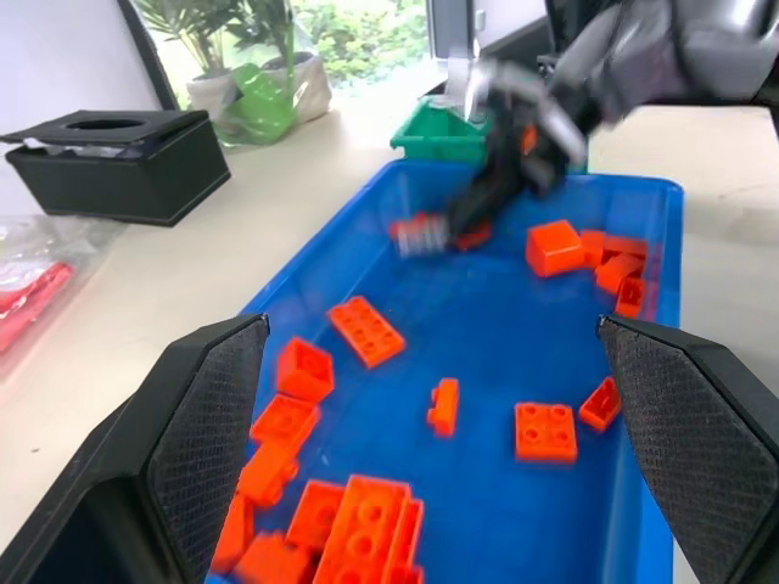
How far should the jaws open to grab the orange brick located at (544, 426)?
~28 mm
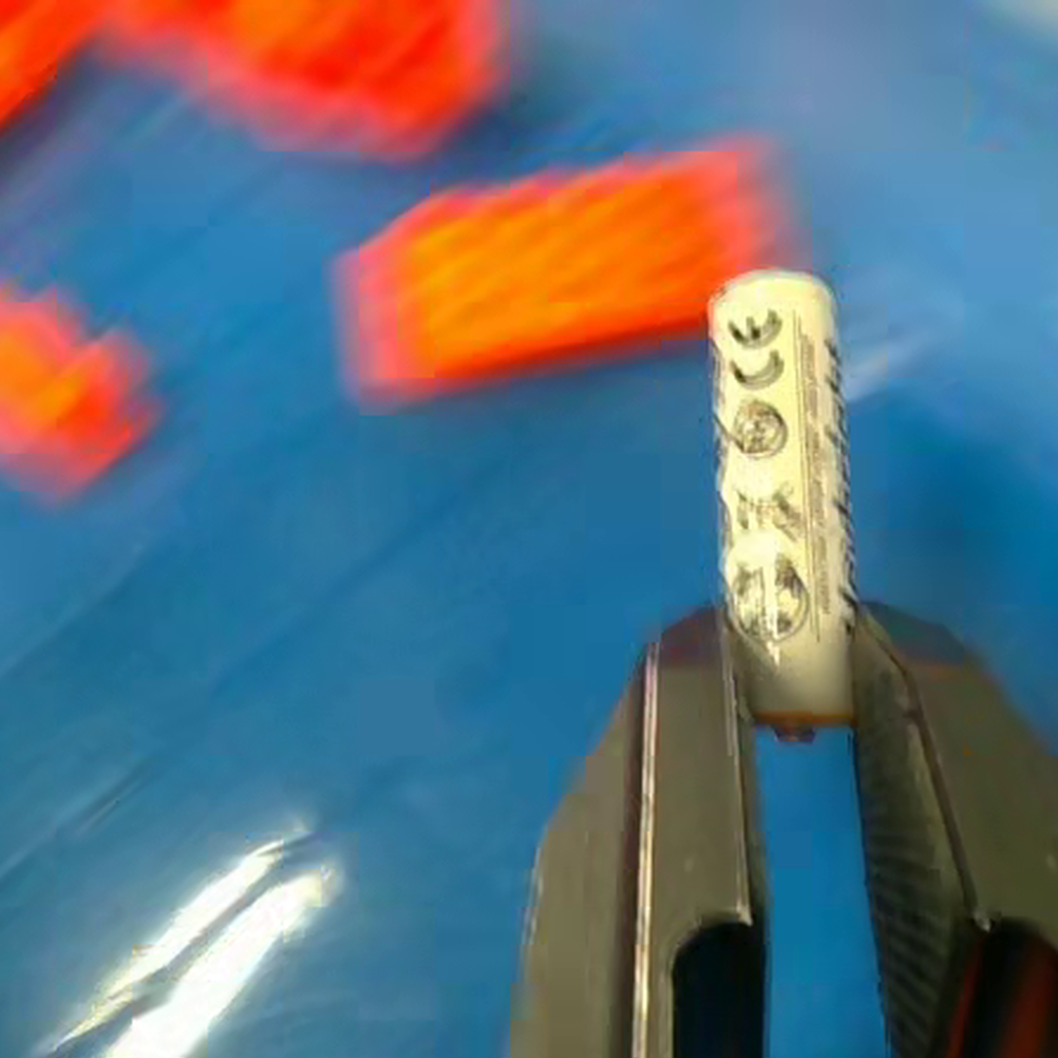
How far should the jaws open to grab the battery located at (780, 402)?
~13 mm
